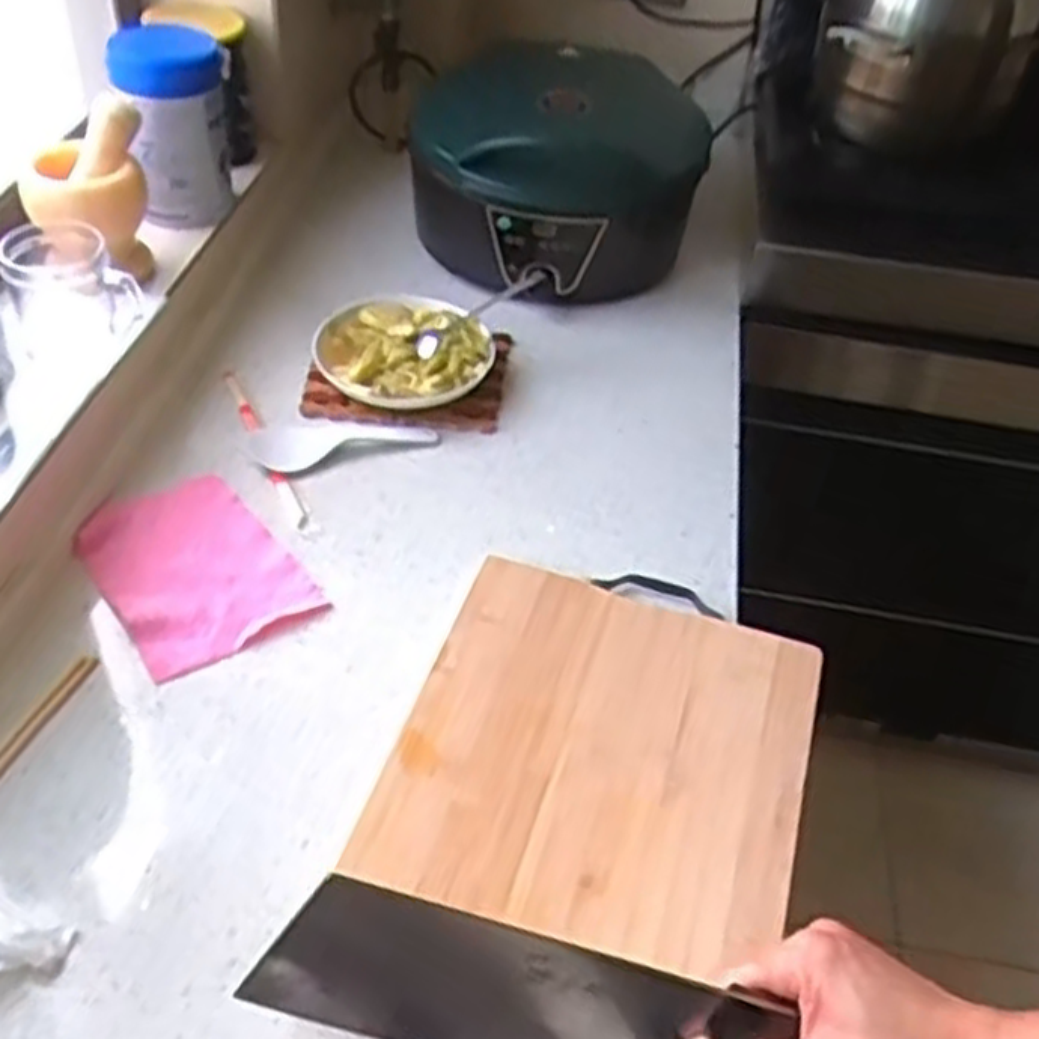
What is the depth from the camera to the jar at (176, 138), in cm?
102.6
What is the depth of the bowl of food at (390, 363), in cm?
104.1
